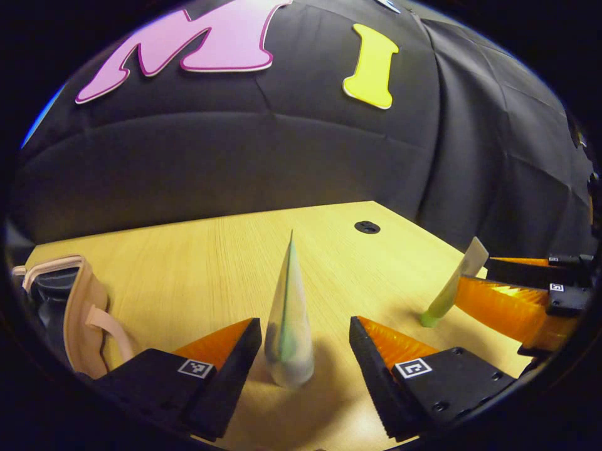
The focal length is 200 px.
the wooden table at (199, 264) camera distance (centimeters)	26
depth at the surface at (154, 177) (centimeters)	27
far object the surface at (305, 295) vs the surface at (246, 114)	surface at (246, 114)
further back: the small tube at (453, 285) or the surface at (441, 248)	surface at (441, 248)
